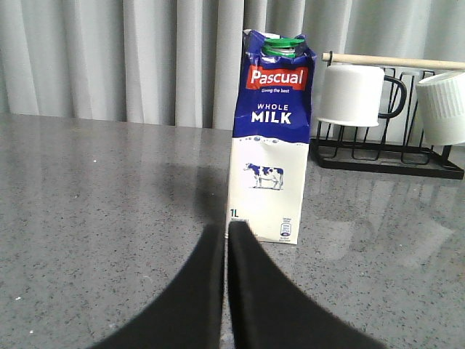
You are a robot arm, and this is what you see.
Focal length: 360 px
width of the carton?
[A] 12.6 cm [B] 7.0 cm [C] 22.8 cm
-> B
length the carton please
[A] 11.4 cm [B] 19.2 cm
-> B
i need the depth for the carton
[A] 17.7 cm [B] 60.5 cm [C] 9.6 cm [D] 32.7 cm
-> D
